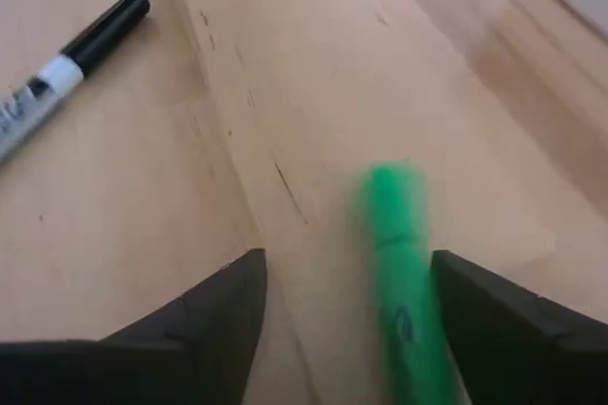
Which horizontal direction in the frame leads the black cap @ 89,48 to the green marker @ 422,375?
right
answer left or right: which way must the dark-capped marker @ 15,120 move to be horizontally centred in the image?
right
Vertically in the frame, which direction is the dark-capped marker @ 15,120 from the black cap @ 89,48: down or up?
down
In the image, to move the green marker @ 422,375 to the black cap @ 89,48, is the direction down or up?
up
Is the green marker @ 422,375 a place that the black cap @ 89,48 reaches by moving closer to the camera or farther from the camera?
closer
